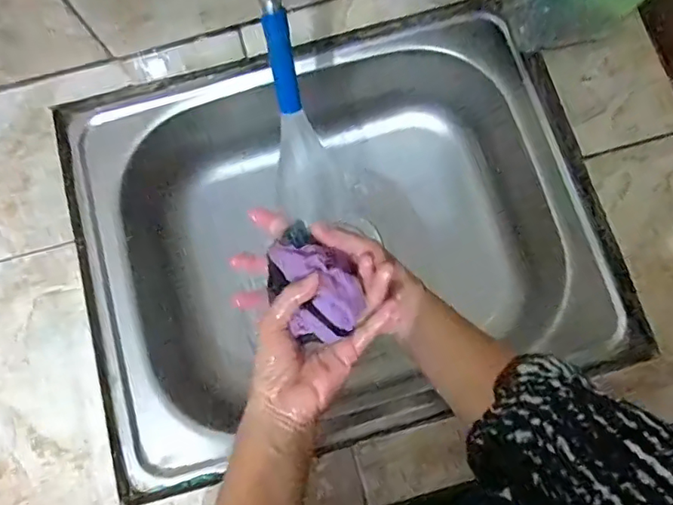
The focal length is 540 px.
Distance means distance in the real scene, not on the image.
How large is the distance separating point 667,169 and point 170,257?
1.691 ft

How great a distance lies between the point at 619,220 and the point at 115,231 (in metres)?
0.50

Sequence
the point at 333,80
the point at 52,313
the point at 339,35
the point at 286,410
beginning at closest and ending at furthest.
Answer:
the point at 286,410
the point at 52,313
the point at 339,35
the point at 333,80

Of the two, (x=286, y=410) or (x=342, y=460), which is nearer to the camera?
(x=286, y=410)

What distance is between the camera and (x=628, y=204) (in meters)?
0.51

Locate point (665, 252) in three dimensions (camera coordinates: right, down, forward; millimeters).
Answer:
(310, 0, 511)

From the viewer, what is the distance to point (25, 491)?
48.3 cm

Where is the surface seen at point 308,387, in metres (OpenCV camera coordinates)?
(-0.022, 0.107, 0.431)

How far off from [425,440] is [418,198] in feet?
1.02

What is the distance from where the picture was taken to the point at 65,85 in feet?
1.83

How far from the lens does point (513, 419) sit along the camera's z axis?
369mm

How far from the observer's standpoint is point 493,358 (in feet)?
1.42

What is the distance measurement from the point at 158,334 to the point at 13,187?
205 millimetres

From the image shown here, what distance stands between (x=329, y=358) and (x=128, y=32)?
367mm

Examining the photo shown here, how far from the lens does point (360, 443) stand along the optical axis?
1.614 ft

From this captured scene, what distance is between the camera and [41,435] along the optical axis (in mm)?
494

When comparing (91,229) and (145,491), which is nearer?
(145,491)

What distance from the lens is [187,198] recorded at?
690 millimetres

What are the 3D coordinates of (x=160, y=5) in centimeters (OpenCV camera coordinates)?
(-16.4, -23.0, 50.6)

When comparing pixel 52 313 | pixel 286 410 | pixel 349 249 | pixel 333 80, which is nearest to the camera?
pixel 286 410

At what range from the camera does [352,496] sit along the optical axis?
47.2 cm

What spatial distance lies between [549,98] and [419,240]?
0.737ft

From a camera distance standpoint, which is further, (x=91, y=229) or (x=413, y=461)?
(x=91, y=229)
